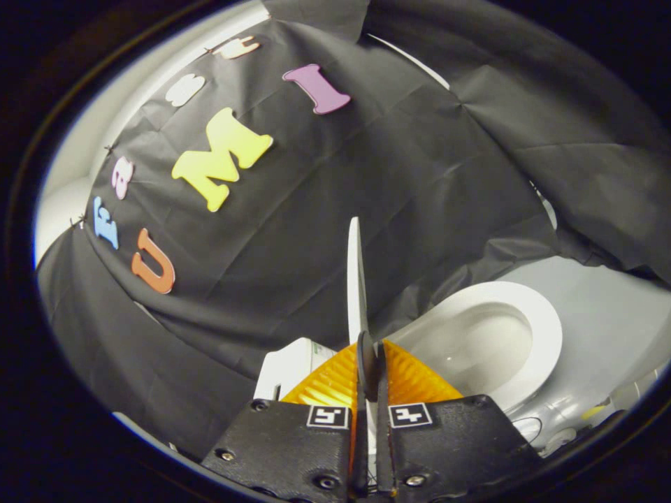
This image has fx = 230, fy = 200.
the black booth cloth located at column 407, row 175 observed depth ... 0.851 m.
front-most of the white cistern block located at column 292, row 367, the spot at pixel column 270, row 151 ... The white cistern block located at column 292, row 367.
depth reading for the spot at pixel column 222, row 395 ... 0.982 m.
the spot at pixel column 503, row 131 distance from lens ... 0.489 m.
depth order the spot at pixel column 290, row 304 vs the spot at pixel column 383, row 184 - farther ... The spot at pixel column 290, row 304.
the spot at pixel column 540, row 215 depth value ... 0.673 m.
